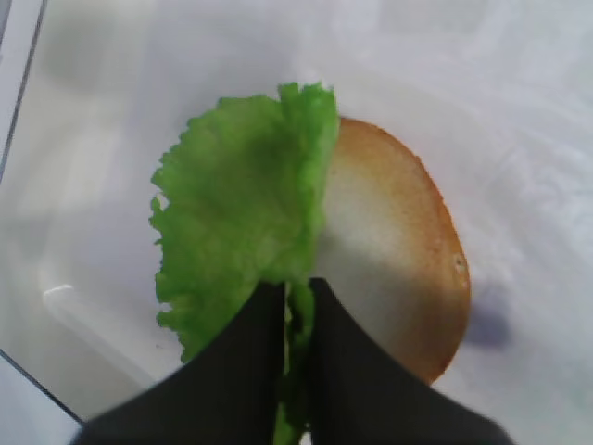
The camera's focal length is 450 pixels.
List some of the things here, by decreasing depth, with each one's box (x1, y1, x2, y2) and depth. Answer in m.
1. round bread bun: [316, 119, 471, 383]; 0.136 m
2. clear plastic tray: [0, 0, 593, 445]; 0.136 m
3. white paper sheet: [128, 0, 593, 444]; 0.136 m

